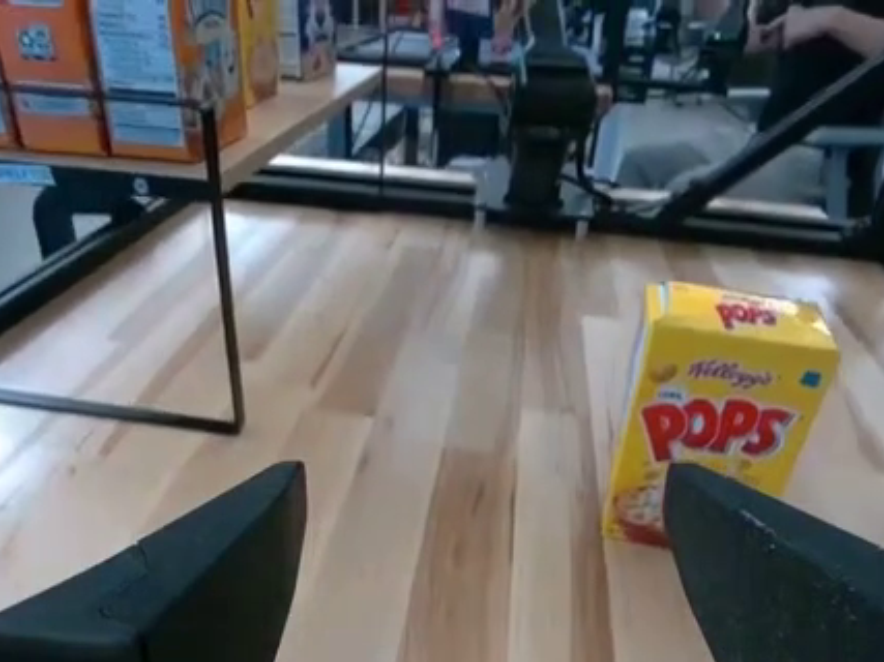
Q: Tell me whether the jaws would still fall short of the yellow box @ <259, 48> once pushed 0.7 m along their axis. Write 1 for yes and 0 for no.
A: 0
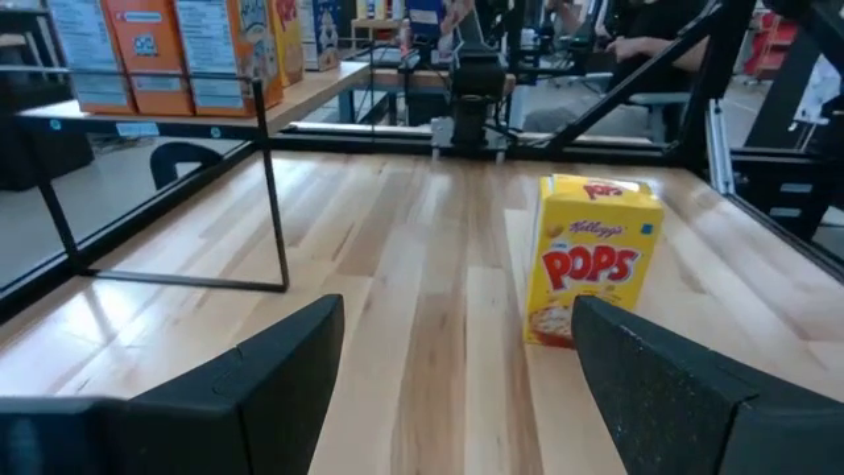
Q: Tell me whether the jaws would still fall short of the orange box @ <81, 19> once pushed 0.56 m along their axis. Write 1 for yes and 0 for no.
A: 0
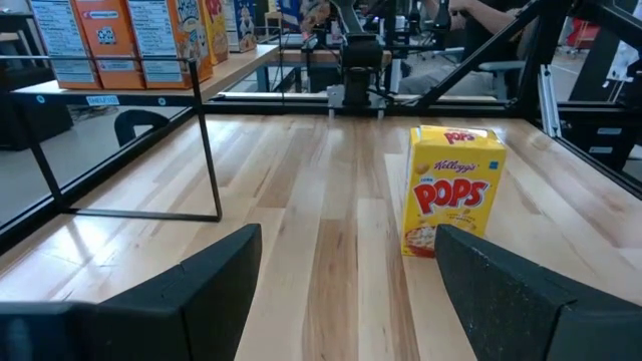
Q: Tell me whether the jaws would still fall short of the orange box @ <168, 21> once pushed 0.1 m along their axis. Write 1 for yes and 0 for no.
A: 1
